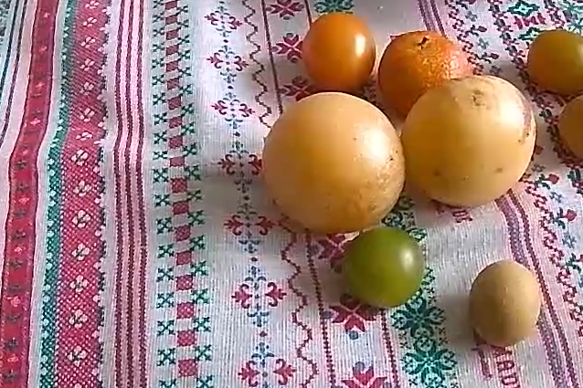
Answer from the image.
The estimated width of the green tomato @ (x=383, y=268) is 2.8 centimeters.
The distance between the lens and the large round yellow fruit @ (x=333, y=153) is 22.8 centimeters.
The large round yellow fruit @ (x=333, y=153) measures 4.9 centimeters across.
